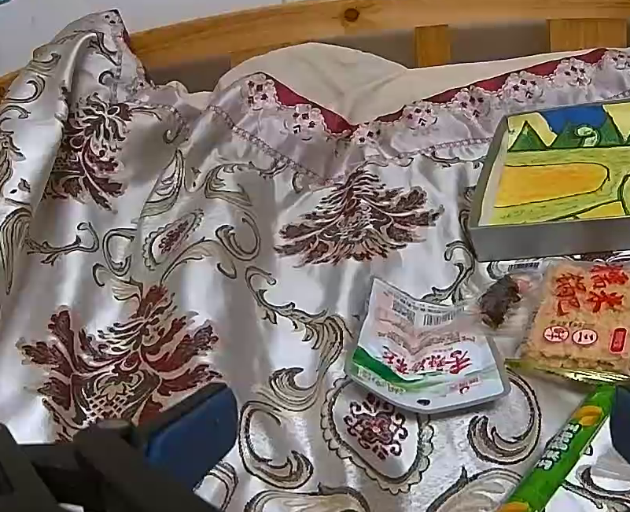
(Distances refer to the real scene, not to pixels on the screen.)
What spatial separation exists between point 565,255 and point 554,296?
98 mm

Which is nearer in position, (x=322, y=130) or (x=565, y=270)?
(x=565, y=270)

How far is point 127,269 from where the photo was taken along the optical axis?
522 mm

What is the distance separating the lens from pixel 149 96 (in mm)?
678

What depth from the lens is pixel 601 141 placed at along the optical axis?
58.4cm

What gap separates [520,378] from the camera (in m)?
0.33

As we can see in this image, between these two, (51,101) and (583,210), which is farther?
(51,101)

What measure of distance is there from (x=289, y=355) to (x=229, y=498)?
0.14 meters

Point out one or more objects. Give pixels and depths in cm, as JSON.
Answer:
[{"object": "rice-cracker pack", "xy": [586, 321], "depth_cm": 33.8}, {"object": "wooden bed rail", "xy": [340, 12], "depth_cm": 74.8}, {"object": "white-and-green pouch", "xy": [429, 362], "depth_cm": 35.1}, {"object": "green tube", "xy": [550, 467], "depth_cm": 26.6}]

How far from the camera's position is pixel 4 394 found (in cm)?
31.1

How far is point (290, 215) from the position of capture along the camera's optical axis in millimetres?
629

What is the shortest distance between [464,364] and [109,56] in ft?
1.88

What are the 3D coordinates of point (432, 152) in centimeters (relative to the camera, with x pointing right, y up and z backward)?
(13.7, 12.3, -67.4)

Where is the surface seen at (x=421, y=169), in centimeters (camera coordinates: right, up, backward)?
(11.6, 9.5, -62.9)

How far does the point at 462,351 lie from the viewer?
35.2 centimetres

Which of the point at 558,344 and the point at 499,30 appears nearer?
the point at 558,344

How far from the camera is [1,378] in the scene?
321 millimetres

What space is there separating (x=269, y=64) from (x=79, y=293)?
429mm
